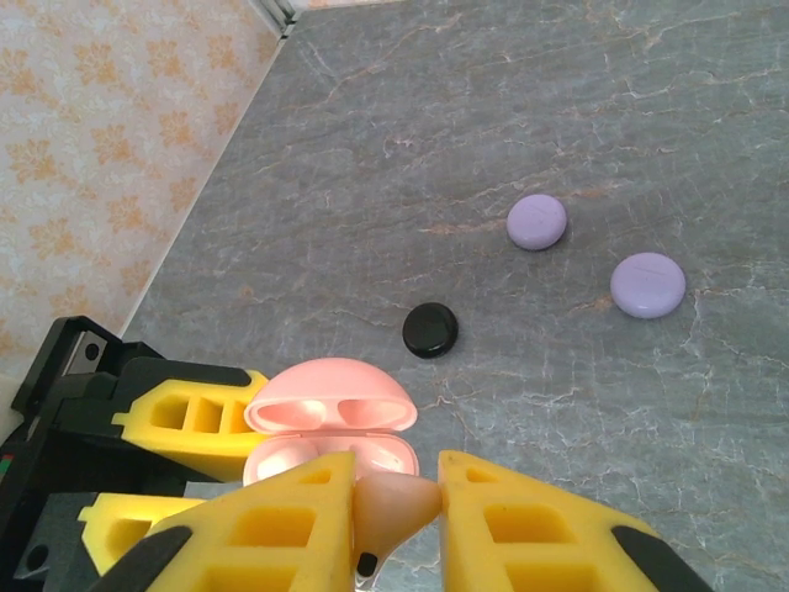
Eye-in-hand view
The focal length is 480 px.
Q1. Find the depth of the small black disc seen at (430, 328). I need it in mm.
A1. About 408 mm from the camera.

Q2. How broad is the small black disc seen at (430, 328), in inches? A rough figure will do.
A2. Something like 2 in.

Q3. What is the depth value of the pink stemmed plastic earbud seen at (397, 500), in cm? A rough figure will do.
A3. Looks like 9 cm.

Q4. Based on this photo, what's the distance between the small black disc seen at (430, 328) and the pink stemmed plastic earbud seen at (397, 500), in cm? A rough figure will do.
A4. 32 cm or so.

